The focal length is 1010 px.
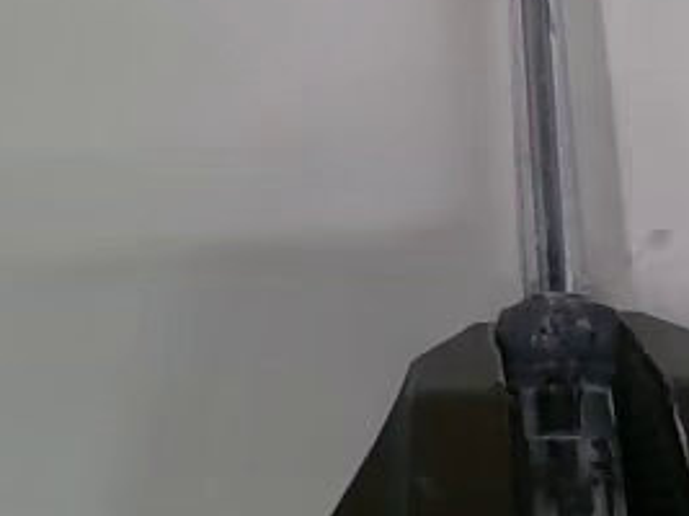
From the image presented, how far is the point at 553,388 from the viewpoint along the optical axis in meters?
0.09

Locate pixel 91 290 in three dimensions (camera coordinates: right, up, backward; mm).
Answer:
(-28, -4, -117)

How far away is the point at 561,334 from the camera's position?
92 millimetres

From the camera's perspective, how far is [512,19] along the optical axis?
112 millimetres

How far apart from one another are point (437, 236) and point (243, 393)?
0.03 m

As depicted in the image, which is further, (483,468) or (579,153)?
(579,153)

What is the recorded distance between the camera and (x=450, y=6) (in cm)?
12.0

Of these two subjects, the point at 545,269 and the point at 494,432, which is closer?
the point at 494,432

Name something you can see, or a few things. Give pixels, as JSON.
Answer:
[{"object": "clear-handled screwdriver", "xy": [530, 42]}]

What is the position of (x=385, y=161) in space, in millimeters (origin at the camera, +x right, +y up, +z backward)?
(5, 11, -116)

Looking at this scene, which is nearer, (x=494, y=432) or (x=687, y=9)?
(x=494, y=432)

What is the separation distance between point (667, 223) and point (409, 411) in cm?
4.7

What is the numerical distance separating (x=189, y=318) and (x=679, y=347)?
5.4 cm

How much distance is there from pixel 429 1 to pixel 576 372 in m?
0.05

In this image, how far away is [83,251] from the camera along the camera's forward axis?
0.387ft

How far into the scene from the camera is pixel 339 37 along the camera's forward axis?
4.76 inches

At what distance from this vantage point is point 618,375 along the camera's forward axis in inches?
3.52

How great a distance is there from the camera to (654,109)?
0.367 feet
